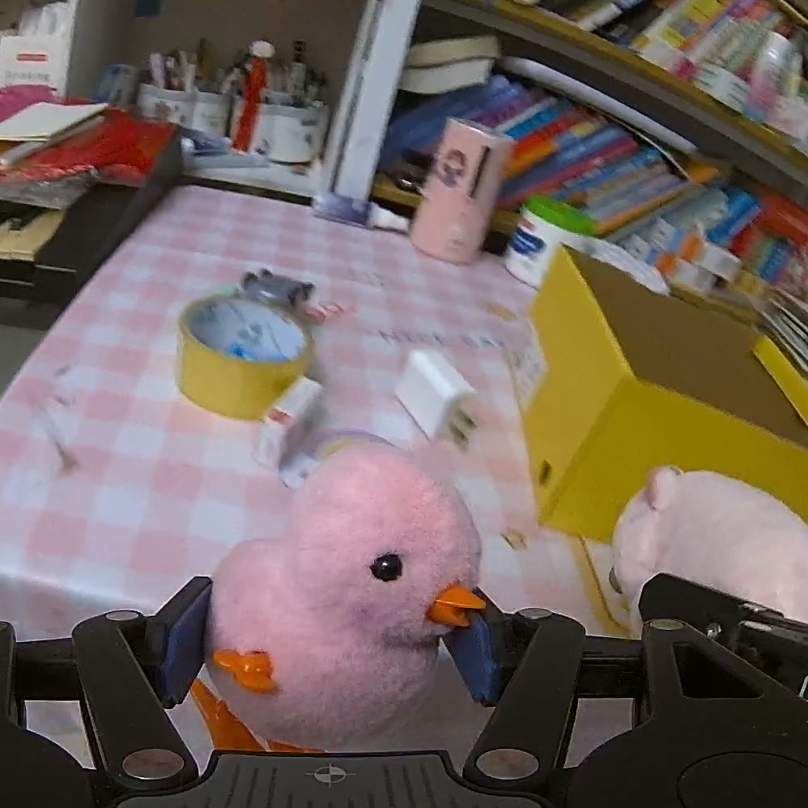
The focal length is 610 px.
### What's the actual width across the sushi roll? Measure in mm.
Sushi roll not visible

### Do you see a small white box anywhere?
Yes

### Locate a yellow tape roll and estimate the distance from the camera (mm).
(242,361), 353 mm

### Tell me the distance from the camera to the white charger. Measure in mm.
387 mm

